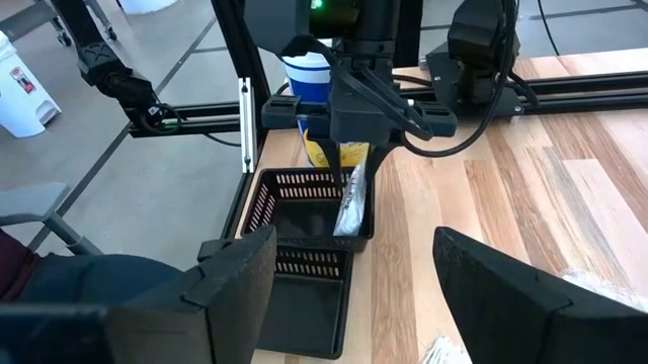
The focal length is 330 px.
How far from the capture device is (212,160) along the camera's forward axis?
6.284 feet

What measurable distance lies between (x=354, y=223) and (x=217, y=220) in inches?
53.32

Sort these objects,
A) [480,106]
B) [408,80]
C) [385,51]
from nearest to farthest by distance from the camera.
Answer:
1. [385,51]
2. [480,106]
3. [408,80]

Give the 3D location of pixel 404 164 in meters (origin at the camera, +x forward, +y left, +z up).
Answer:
(0.496, -0.121, 0.028)

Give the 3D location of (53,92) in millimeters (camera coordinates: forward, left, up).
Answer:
(2826, 2351, 786)

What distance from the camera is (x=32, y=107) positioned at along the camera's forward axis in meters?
2.353

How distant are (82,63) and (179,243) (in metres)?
1.143

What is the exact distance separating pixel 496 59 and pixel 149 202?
1772 mm

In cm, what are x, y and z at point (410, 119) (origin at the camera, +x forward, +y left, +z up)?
(26.0, -6.8, 5.0)

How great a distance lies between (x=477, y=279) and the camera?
0.080 metres

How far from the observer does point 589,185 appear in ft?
1.381

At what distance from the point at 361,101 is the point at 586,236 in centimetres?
32.5

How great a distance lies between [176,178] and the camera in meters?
1.850

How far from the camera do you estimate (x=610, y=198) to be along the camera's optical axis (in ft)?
1.327

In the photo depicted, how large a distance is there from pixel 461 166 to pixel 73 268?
0.739 meters

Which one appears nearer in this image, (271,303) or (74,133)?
(271,303)

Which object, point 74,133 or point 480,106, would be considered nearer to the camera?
point 480,106

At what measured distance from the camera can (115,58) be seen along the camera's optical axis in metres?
0.557

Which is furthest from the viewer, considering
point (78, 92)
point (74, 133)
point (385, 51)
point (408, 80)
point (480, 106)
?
point (78, 92)

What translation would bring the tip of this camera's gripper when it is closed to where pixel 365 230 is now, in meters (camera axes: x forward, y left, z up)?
(0.277, -0.037, -0.037)

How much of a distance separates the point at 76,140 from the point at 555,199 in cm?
277.3

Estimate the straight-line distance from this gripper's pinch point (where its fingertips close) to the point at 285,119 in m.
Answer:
0.211

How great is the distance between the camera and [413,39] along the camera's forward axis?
34.68 inches

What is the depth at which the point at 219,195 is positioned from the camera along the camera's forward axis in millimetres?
1717

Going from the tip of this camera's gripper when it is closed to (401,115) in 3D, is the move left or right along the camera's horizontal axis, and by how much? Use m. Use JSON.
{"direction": "right", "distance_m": 0.049}

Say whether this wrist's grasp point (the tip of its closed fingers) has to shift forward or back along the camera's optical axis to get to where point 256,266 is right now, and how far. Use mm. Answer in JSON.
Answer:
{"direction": "back", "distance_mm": 25}

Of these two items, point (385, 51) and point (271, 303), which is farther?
point (271, 303)
